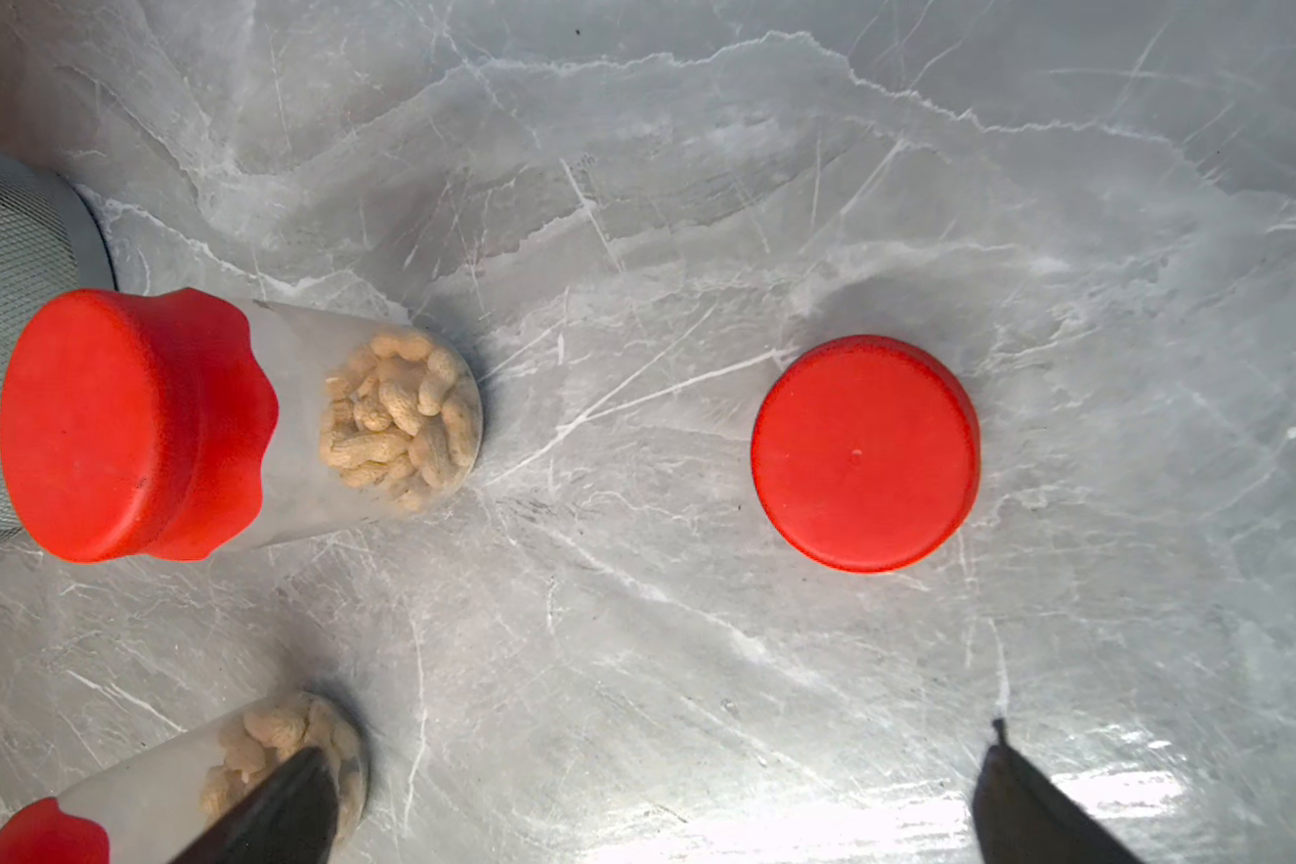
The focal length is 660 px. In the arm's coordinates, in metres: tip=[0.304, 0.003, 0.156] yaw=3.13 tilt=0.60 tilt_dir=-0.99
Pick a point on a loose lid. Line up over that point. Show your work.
Loose lid: pixel (866, 452)
Spot straight below the gripper: (808, 574)
Offset right in the picture ≈ 0.022 m
Offset up in the picture ≈ 0.041 m
Picture right, in the arm's axes = (cos(yaw), sin(yaw)) = (cos(3.13), sin(3.13)) = (-1.000, 0.012)
Picture up, in the arm's axes = (-sin(yaw), cos(yaw)) = (-0.012, -1.000)
Move = offset right * picture right + offset up * picture up = 0.022 * (-1.000, 0.012) + 0.041 * (-0.012, -1.000) = (-0.022, -0.041) m
Target = tip + move = (0.304, 0.003) + (-0.022, -0.041) = (0.282, -0.038) m
Distance to move = sqrt((-0.022)^2 + (-0.041)^2) = 0.047 m
Lined up before the move (within 0.02 m)? 0.047 >= 0.02, so no
